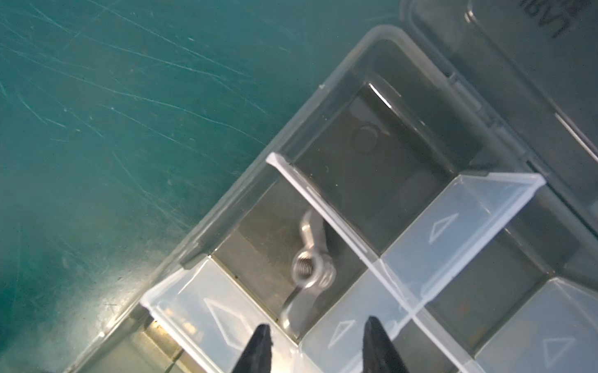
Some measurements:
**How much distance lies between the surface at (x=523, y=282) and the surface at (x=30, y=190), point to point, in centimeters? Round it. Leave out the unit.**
28

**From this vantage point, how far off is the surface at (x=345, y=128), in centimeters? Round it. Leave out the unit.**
15

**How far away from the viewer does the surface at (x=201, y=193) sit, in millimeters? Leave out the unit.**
156

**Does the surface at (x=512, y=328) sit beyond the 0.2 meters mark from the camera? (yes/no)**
no

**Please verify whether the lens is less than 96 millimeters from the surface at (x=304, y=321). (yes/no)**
no

